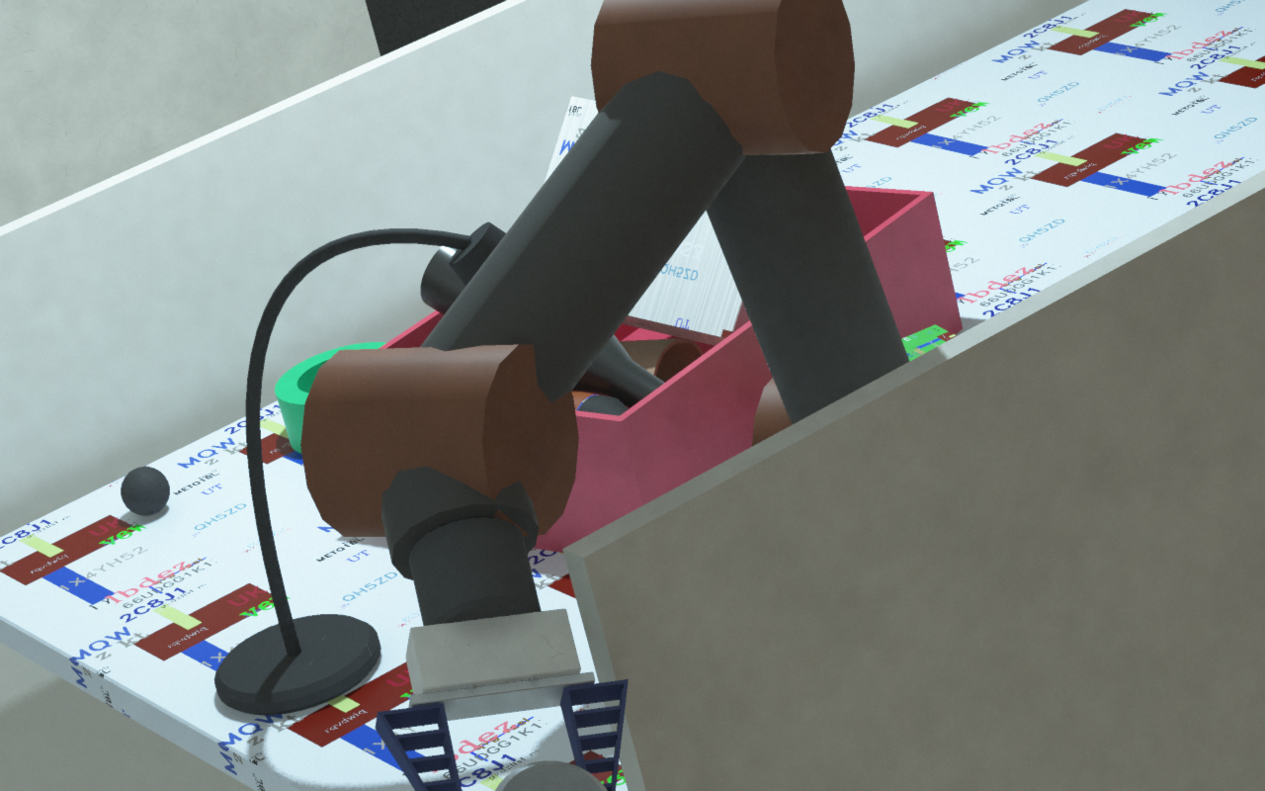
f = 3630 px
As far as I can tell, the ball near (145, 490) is 2.92 m from the camera.
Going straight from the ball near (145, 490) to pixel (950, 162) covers 0.80 m.
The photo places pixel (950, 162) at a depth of 3.24 m.
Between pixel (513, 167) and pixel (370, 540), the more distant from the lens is pixel (513, 167).
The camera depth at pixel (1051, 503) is 2.15 m.
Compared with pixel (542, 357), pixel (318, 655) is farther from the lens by 0.57 m.
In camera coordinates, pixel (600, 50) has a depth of 2.09 m.
